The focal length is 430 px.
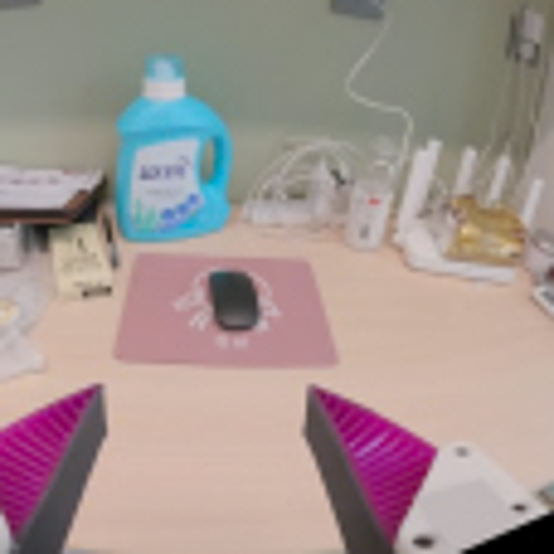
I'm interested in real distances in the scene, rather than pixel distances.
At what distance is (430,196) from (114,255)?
551 millimetres

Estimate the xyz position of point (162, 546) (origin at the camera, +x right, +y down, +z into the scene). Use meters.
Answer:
(-0.083, 0.229, 0.293)

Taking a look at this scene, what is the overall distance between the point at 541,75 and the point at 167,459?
3.088 ft

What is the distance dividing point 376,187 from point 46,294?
19.60 inches

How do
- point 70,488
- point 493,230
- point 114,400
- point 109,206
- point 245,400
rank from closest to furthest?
1. point 70,488
2. point 114,400
3. point 245,400
4. point 493,230
5. point 109,206

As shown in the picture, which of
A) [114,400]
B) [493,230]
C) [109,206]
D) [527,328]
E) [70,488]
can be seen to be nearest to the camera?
[70,488]

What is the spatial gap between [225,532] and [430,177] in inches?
25.20

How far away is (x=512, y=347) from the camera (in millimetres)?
555

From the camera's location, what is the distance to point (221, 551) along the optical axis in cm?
30.0

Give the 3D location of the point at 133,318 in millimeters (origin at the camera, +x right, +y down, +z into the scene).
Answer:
(-175, 53, 504)

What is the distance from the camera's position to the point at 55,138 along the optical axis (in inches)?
25.03

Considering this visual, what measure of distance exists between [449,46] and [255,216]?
1.563ft

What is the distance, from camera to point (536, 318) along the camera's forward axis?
61.7cm

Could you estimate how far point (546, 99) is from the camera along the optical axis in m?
0.70

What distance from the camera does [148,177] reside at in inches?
22.41

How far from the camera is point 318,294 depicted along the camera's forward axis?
1.956 feet

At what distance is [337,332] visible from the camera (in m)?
0.54

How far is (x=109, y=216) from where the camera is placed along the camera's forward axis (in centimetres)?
67.4

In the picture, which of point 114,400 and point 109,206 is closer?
point 114,400

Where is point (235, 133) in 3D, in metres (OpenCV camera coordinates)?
(-0.065, -0.241, 0.687)

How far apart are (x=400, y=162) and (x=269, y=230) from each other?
0.892ft

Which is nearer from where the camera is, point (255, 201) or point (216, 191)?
point (216, 191)

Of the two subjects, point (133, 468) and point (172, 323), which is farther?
point (172, 323)
